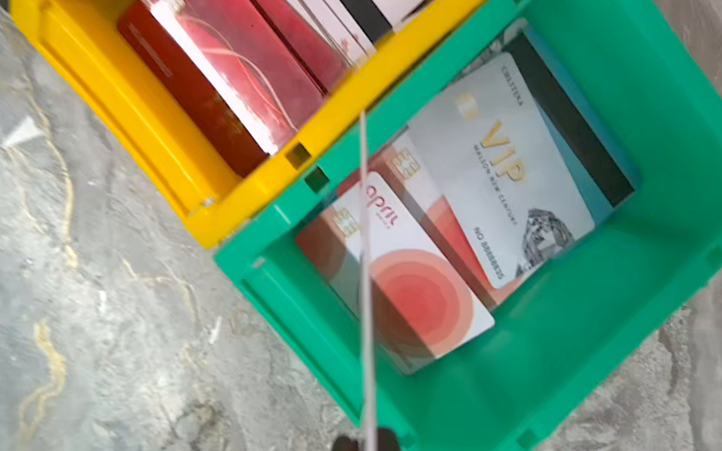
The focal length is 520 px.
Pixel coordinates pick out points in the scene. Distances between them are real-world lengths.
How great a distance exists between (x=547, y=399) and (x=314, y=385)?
120 millimetres

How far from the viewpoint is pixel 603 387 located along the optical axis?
0.914 ft

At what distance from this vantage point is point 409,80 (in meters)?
0.173

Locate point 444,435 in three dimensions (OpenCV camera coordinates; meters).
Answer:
(0.034, 0.077, 0.218)

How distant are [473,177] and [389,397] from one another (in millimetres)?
96

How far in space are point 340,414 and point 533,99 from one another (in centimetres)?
17.2

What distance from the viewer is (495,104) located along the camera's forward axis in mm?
231

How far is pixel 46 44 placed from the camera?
0.670 ft

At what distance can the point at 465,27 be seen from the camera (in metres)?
0.171

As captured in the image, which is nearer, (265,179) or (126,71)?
(265,179)

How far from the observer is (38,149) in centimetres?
24.9

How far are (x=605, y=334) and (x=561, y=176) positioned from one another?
0.072 metres

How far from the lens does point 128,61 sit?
8.32 inches

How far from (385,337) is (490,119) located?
107mm

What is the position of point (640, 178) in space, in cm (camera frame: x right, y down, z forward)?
(12.9, -2.1, 23.8)

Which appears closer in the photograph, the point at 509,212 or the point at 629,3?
the point at 629,3

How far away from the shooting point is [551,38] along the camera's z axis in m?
0.221

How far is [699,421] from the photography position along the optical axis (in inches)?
11.18

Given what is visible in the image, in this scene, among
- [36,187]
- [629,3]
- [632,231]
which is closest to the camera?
[629,3]

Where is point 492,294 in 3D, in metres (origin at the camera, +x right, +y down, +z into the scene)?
(0.062, 0.029, 0.248)

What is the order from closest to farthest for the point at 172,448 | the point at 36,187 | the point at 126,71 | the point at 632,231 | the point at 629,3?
the point at 629,3 → the point at 126,71 → the point at 632,231 → the point at 36,187 → the point at 172,448

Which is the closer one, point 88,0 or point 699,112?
point 699,112

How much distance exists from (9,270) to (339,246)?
161mm
